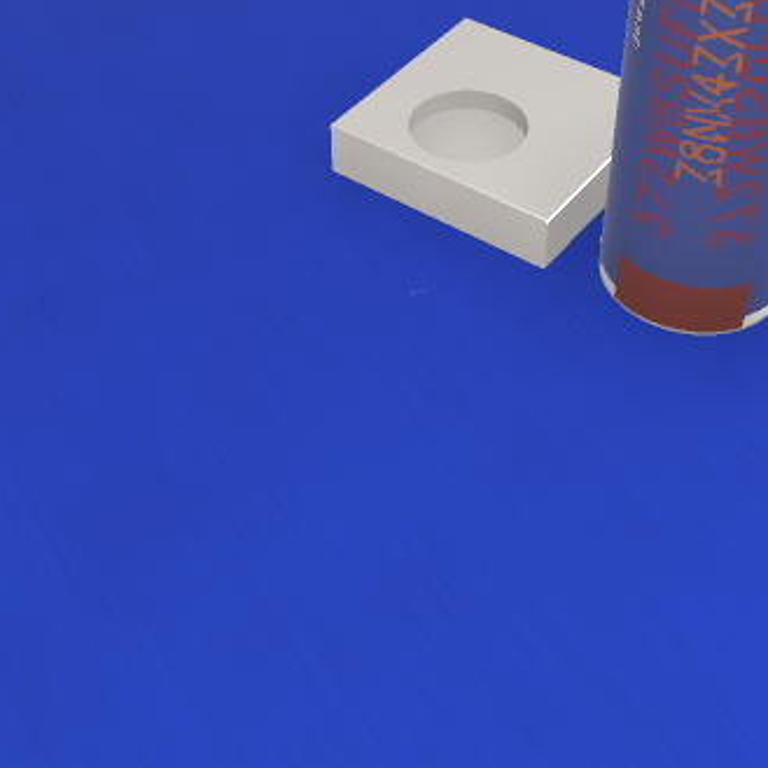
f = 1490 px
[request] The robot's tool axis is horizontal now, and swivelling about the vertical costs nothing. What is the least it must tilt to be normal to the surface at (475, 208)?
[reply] 0°
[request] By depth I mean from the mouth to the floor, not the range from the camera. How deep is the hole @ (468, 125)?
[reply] 0.7 centimetres
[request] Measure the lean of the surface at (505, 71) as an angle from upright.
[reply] 90°
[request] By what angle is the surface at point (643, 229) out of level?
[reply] 90°
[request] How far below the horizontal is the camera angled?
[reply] 47°
